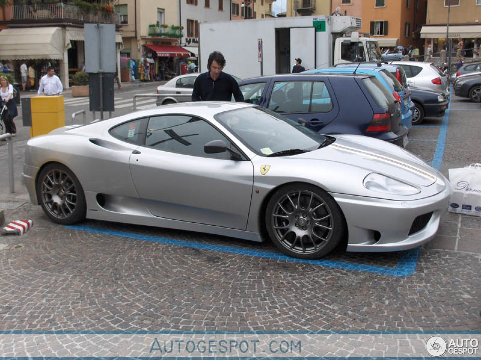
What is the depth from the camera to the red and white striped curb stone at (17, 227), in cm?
582.0
